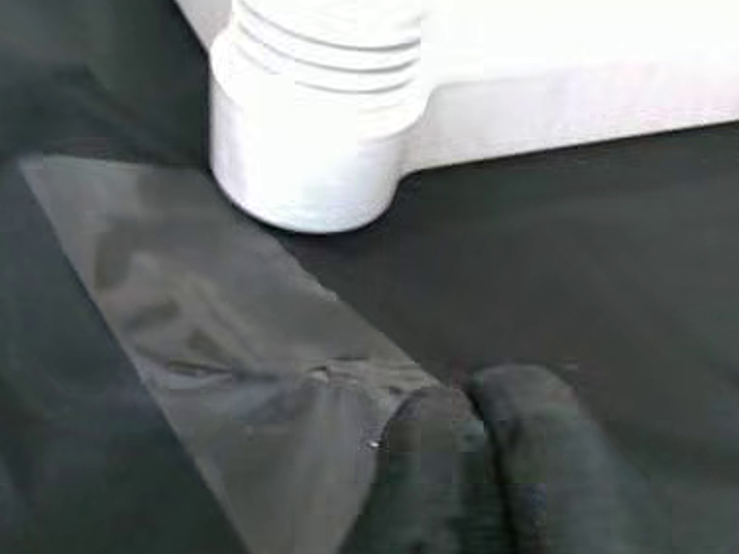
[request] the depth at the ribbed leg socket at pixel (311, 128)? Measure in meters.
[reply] 0.201 meters
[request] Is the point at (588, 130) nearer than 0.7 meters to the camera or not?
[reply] Yes
